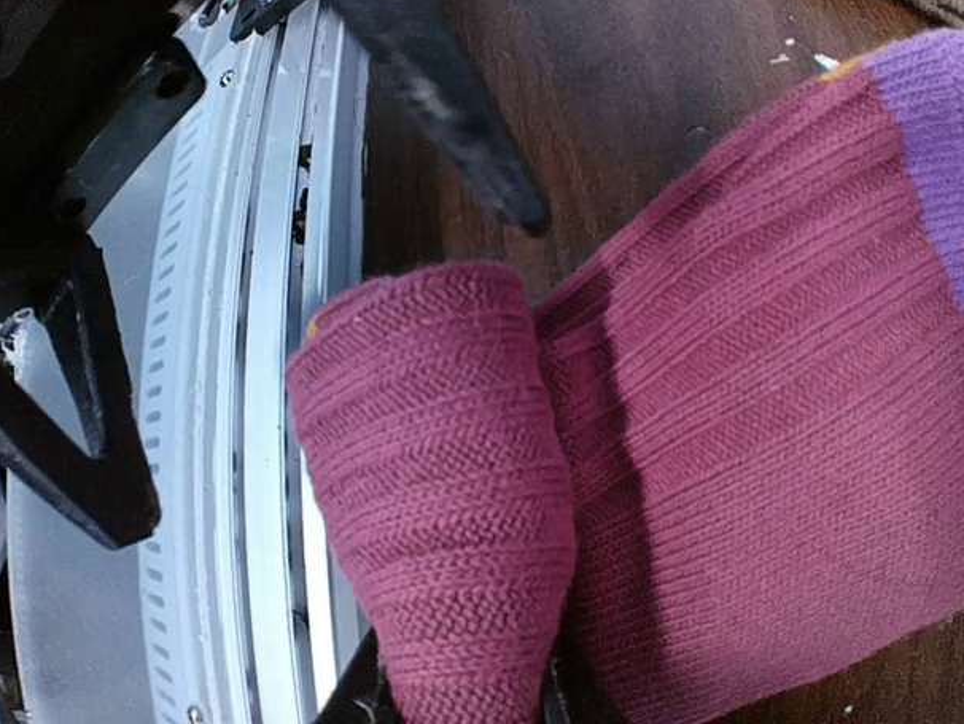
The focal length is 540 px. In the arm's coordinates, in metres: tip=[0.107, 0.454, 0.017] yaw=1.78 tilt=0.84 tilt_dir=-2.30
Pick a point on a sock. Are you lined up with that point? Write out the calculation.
Sock: at (738, 406)
Where the gripper would land if lowered vertically: (502, 615)
Gap right in the image ≈ 0.050 m
Gap up in the image ≈ 0.038 m
Image right, in the arm's axes = (cos(yaw), sin(yaw)) = (cos(1.78), sin(1.78)) = (-0.208, 0.978)
Image up, in the arm's axes = (-sin(yaw), cos(yaw)) = (-0.978, -0.208)
Move = gap right × image right + gap up × image up = 0.050 × (-0.208, 0.978) + 0.038 × (-0.978, -0.208) = (-0.048, 0.041) m
Target = tip + move = (0.107, 0.454) + (-0.048, 0.041) = (0.059, 0.495) m
Length of the move = √((-0.048)² + 0.041²) = 0.063 m
Lined up (within 0.02 m)? 0.063 ≥ 0.02, so no
